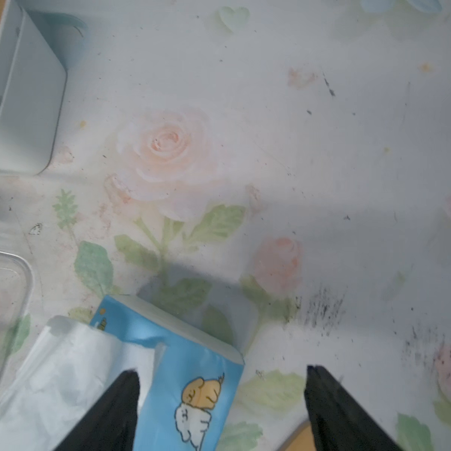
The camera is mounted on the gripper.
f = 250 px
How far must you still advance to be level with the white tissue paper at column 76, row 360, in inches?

~1.1 in.

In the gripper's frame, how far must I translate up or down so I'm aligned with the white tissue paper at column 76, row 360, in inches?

1.0 in down.

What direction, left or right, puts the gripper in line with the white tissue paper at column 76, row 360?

Left.

